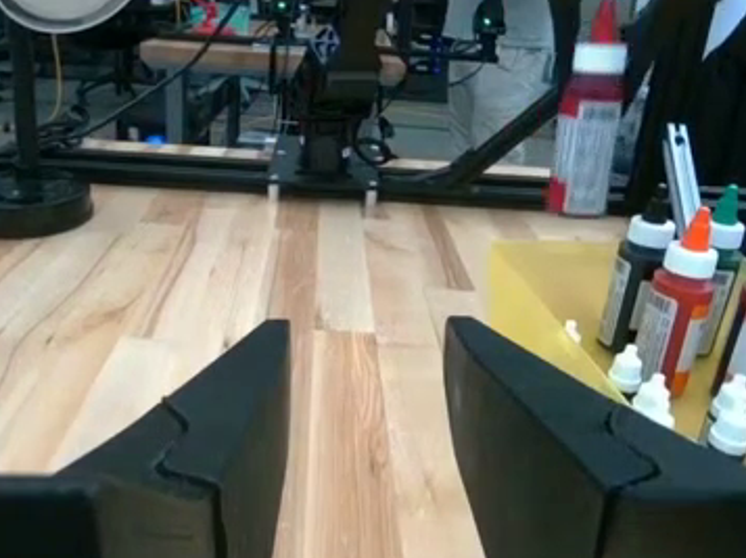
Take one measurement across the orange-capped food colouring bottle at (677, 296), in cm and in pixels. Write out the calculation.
Actual size: about 3.5 cm
Edges: (652, 288), (709, 308)
Size in pixels = sqrt((709 - 652)^2 + (308 - 288)^2) = 60 px
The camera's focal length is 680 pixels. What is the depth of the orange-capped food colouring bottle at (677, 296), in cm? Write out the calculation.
Distance = focal length * actual size / size in pixels = 680 * 3.5 / 60 = 39.7 cm
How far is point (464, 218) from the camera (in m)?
0.73
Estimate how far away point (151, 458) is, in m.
0.06
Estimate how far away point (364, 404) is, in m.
0.40
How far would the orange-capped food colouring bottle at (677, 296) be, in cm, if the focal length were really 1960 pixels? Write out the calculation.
Distance = focal length * actual size / size in pixels = 1960 * 3.5 / 60 = 114.3 cm
